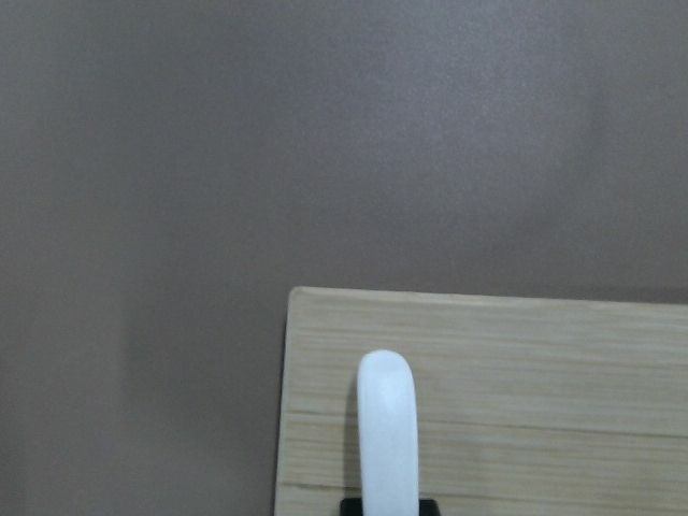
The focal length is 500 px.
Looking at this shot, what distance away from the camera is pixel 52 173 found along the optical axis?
7.70 inches

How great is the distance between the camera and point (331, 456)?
16.2cm

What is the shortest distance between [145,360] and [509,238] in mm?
143

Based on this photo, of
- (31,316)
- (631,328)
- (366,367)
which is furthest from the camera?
(31,316)

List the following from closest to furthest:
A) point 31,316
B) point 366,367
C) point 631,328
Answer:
point 366,367 → point 631,328 → point 31,316

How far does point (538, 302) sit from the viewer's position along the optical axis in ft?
0.547

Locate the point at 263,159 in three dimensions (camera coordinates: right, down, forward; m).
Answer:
(-0.032, -0.038, 0.193)

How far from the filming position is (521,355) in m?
0.164

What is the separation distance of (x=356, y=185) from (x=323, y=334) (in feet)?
0.195

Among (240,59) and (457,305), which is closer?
(457,305)

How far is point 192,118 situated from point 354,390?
12.1 cm

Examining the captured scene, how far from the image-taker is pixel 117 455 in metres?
0.182

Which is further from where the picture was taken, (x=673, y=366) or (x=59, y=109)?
(x=59, y=109)

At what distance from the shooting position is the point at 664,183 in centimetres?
18.6

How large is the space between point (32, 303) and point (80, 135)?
0.068 m

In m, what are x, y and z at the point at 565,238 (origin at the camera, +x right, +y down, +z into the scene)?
(0.082, -0.007, 0.185)

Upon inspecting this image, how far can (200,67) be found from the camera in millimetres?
198

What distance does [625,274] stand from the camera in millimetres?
182

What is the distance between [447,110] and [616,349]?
0.105m

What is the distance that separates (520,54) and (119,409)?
204mm

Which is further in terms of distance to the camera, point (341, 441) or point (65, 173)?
point (65, 173)

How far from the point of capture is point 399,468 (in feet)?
0.431

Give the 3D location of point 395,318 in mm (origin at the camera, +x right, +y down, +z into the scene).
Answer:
(17, 21, 167)
